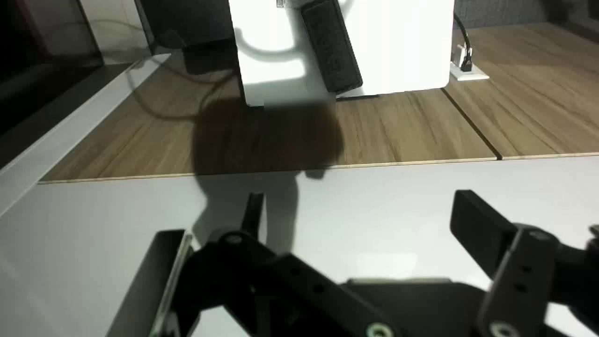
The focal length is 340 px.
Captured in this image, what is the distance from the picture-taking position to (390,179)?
61.6 cm

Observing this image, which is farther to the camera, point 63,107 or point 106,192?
point 63,107

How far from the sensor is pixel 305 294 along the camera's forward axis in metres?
0.082

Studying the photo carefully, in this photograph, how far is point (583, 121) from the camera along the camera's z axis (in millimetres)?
703

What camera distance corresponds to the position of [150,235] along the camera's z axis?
566 millimetres

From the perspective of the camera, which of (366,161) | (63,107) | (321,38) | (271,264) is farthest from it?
(63,107)

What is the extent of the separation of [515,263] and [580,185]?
60.3 cm

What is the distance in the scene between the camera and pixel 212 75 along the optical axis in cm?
120.4

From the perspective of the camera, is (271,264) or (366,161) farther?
(366,161)

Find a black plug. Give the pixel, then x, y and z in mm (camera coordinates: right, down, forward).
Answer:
(467, 65), at (479, -297, 983)

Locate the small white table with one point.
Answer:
(402, 46)

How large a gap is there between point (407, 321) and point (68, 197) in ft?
2.554

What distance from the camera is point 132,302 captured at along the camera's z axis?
86 millimetres

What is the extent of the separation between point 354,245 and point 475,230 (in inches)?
14.69

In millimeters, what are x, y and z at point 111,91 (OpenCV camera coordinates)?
(-655, -270, 1197)

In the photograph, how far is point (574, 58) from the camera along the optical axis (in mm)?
970

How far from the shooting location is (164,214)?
2.000 ft

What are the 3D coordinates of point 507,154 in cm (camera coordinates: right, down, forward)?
(39.2, -2.8, 64.6)

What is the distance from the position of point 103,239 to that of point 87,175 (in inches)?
9.71
